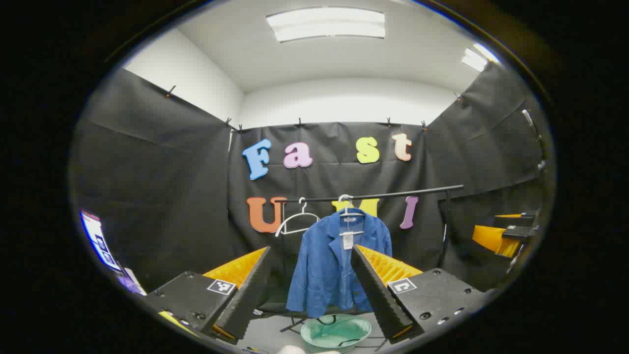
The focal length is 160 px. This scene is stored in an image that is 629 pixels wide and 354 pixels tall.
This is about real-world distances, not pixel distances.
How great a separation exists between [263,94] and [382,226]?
225.0cm

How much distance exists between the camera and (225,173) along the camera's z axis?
3.423 ft

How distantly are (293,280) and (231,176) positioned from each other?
3.017 feet

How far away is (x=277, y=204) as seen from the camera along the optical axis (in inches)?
41.52

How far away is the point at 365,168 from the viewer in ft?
3.566

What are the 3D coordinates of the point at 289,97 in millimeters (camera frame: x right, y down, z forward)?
(-326, -1214, 1759)

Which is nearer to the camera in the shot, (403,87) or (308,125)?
(308,125)

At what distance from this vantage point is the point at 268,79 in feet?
5.638

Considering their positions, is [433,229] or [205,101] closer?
[433,229]

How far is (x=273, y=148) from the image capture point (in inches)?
45.01

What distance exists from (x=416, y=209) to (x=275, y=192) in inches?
41.26

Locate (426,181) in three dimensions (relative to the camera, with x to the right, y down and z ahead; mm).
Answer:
(863, 13, 985)

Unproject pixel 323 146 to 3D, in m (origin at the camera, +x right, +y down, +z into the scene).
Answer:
(0.069, -0.284, 1.150)

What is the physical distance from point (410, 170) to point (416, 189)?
0.569ft

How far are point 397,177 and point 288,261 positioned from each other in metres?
1.026

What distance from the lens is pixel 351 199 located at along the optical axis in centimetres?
61.1

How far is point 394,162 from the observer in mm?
1047

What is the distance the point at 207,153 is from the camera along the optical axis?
35.57 inches

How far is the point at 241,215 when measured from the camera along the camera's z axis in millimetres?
1036

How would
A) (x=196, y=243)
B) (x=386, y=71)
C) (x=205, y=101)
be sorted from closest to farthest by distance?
(x=196, y=243), (x=205, y=101), (x=386, y=71)

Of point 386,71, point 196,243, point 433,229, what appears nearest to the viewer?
point 196,243

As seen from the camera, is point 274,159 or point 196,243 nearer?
point 196,243

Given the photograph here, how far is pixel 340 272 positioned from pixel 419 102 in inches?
92.03
